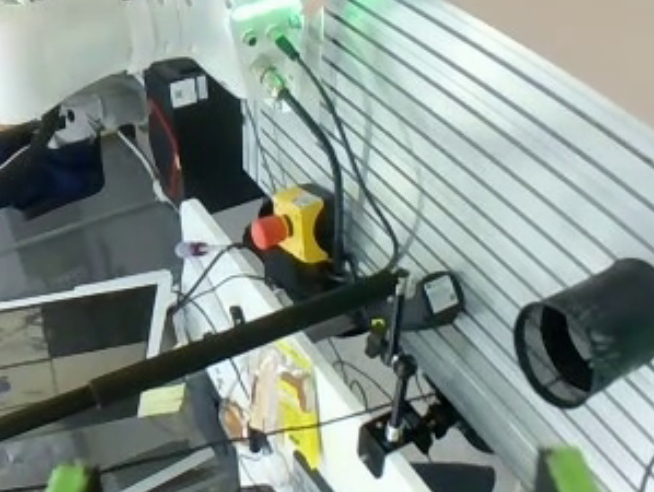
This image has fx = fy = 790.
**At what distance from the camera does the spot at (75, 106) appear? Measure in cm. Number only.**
253.2

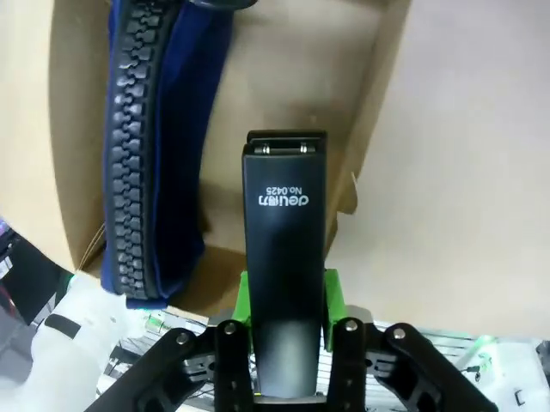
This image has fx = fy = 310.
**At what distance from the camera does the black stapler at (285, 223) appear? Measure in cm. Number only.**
10.1

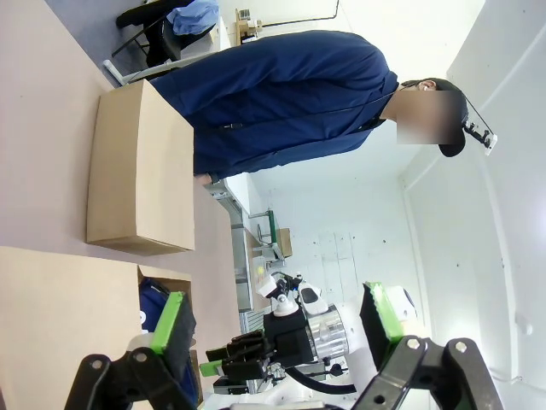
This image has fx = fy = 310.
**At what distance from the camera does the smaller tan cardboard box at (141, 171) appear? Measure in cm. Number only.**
38.1

